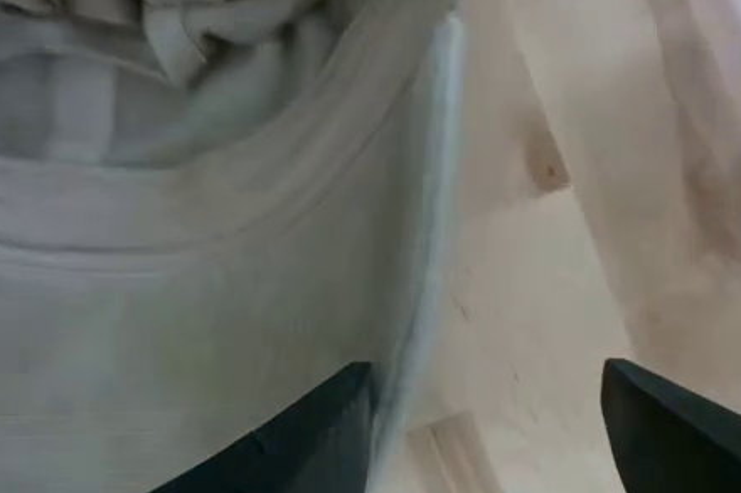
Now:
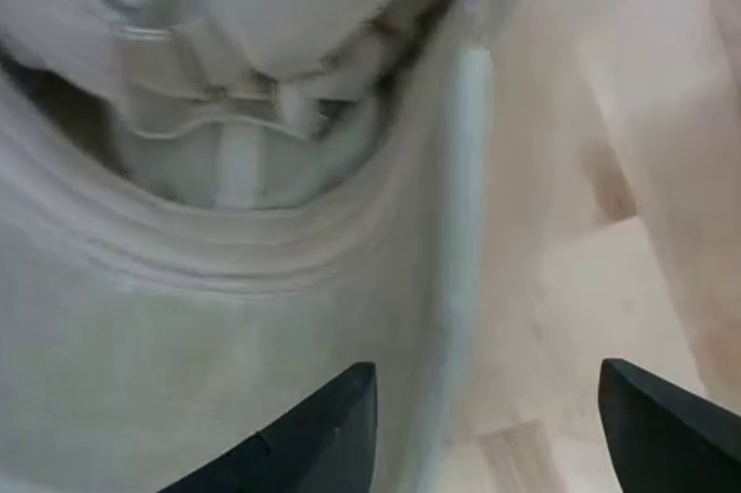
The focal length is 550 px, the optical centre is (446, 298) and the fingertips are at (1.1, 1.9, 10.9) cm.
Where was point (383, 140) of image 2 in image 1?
[290, 95]
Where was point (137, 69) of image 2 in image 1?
out of view
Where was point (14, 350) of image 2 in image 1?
out of view
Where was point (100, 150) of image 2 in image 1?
out of view
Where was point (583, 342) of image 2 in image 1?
[516, 322]
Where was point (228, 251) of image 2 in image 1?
[67, 216]
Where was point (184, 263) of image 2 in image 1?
[0, 230]
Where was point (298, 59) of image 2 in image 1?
out of view
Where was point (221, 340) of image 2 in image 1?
[59, 330]
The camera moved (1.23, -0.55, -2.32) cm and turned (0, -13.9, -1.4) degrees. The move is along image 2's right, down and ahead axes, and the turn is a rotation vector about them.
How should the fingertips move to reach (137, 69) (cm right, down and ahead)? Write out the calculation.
In image 1: out of view, so can't triangulate
Estimated depth ~ 14.2 cm
Right of the camera ~ -8.1 cm
Down from the camera ~ -6.0 cm
From the fingertips = (right, down, depth) - fingertips = (-8.1, -6.0, 14.2) - (1.1, 1.9, 10.9) = (-9.2, -7.9, 3.3) cm
If I closed now, would that point be between the fingertips? no
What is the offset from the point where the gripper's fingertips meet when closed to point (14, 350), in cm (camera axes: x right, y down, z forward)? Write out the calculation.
In image 1: out of view, so can't triangulate
Estimated depth ~ 15.2 cm
Right of the camera ~ -12.1 cm
Down from the camera ~ 1.5 cm
From the fingertips = (right, down, depth) - fingertips = (-12.1, 1.5, 15.2) - (1.1, 1.9, 10.9) = (-13.2, -0.4, 4.3) cm
If I closed now, would that point be between the fingertips? no
